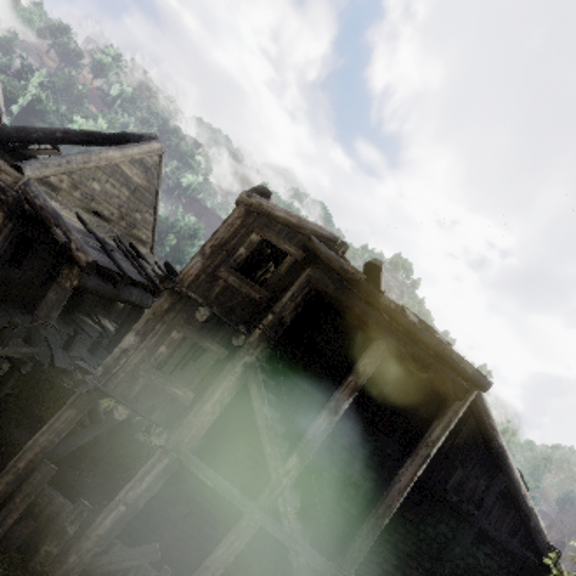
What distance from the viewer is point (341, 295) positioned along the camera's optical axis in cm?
1271

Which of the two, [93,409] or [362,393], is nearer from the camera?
[93,409]

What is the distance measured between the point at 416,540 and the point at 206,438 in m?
6.14

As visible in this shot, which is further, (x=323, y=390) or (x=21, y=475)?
(x=323, y=390)

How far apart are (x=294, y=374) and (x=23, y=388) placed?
8.84 m

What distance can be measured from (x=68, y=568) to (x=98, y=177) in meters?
10.7

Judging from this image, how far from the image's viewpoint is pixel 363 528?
463 inches

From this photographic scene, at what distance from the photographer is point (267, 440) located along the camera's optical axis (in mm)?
12252

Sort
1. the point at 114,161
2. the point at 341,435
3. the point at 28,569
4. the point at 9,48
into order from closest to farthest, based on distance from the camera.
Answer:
the point at 28,569
the point at 341,435
the point at 114,161
the point at 9,48

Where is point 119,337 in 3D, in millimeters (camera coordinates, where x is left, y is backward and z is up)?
(5297, -18733, -1758)

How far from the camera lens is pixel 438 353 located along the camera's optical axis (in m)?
12.2

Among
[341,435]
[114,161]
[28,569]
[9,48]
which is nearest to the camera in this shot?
[28,569]

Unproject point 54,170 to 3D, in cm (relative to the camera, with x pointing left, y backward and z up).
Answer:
(573, -1573, 274)

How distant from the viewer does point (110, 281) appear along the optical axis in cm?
1637

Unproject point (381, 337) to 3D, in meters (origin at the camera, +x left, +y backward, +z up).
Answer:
(-2.14, -12.49, -1.17)

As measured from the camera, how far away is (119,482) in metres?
17.0

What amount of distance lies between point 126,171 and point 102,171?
41.5 inches

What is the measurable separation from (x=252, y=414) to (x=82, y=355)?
218 inches

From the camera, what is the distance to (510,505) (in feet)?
45.0

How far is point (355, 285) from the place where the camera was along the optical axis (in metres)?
12.7

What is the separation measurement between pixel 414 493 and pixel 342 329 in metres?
4.79

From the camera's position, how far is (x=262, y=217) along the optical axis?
13448 millimetres

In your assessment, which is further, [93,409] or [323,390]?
[323,390]
